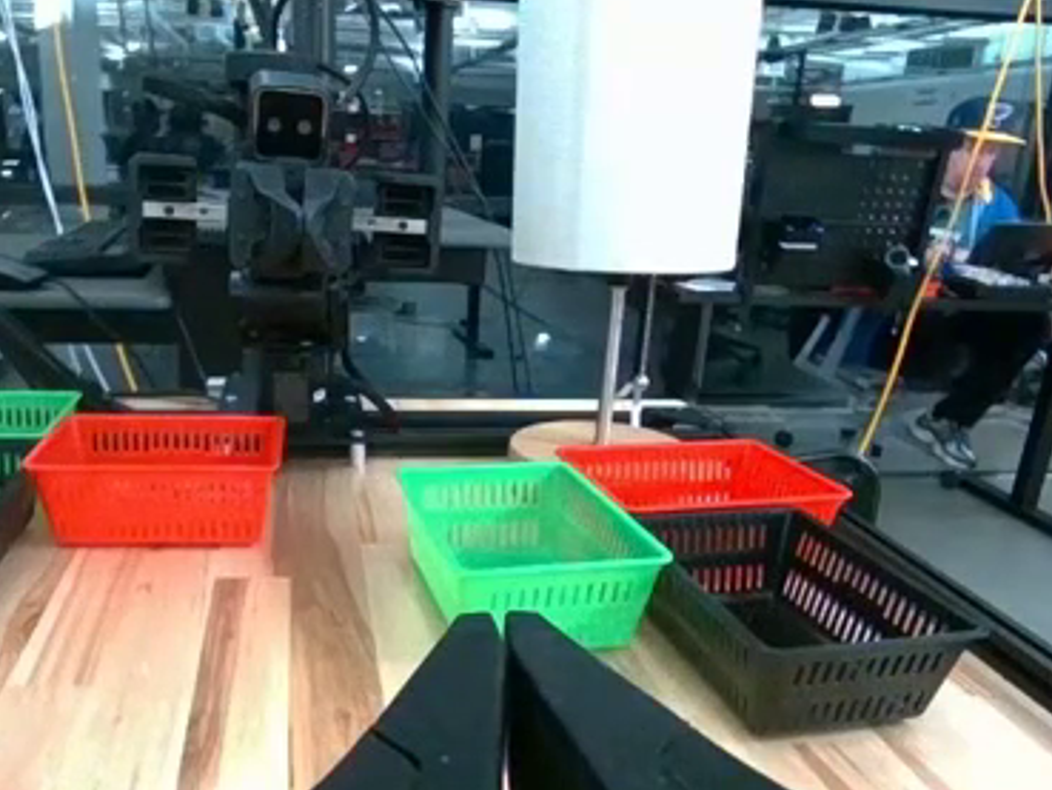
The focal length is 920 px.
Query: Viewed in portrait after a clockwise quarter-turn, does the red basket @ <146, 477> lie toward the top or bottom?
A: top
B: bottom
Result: A
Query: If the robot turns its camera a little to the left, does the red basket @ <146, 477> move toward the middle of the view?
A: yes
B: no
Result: A
